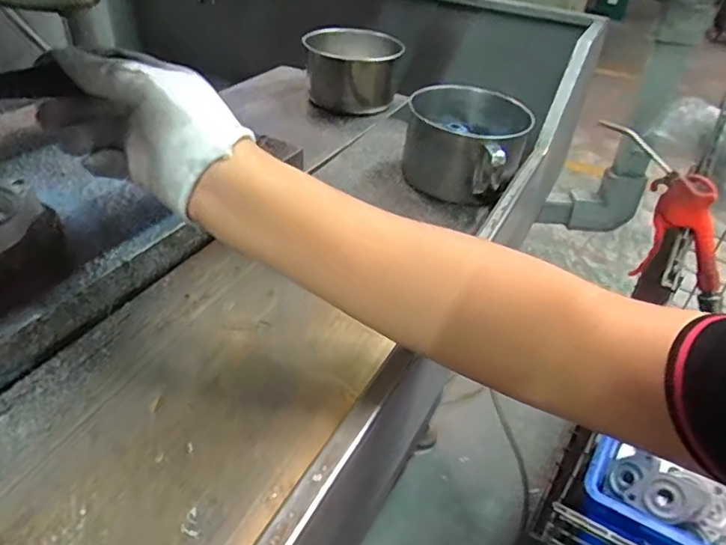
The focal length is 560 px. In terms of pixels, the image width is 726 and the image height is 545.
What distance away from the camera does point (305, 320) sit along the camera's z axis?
422 mm

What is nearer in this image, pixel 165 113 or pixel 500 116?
pixel 165 113

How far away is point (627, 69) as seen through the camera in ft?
3.399

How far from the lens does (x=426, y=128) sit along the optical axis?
589 mm

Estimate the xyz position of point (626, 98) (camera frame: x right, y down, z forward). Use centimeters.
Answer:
(52.5, -34.7, 112.3)

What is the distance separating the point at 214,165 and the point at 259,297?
0.494 feet

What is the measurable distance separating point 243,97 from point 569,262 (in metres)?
1.742

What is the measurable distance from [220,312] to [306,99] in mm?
499

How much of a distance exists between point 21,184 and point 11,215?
0.027 m

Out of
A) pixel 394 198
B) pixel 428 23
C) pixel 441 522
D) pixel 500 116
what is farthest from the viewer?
pixel 441 522

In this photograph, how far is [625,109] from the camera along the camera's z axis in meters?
1.170

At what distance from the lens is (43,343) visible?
1.231ft

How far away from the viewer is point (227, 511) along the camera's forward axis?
30.8 centimetres

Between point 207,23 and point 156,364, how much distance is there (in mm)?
844

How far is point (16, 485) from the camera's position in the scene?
1.002 ft

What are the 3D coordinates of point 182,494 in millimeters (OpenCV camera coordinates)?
(-101, 124, 313)

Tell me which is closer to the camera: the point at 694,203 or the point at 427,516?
the point at 694,203

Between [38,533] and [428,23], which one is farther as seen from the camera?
[428,23]

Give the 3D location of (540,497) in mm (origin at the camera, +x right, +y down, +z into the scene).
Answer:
(389, 492, 1230)

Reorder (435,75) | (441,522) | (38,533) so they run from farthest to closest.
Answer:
(441,522) → (435,75) → (38,533)

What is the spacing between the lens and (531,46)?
0.957m

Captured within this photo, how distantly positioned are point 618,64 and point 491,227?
0.669 meters

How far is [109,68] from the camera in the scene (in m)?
0.316
